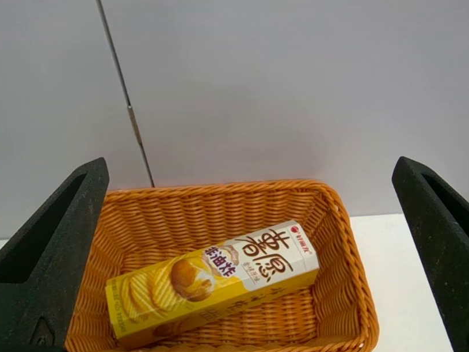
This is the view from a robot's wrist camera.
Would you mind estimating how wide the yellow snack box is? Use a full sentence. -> A grasp on the yellow snack box requires a jaw opening of about 75 mm.
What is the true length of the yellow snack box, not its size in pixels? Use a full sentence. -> Measured end to end, the yellow snack box is approximately 214 mm.
